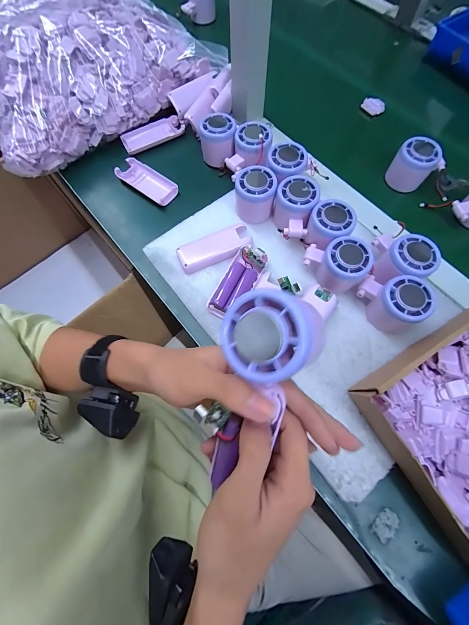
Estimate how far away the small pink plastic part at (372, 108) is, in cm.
48.6
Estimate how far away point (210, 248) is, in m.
0.378
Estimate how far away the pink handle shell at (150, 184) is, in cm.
43.9
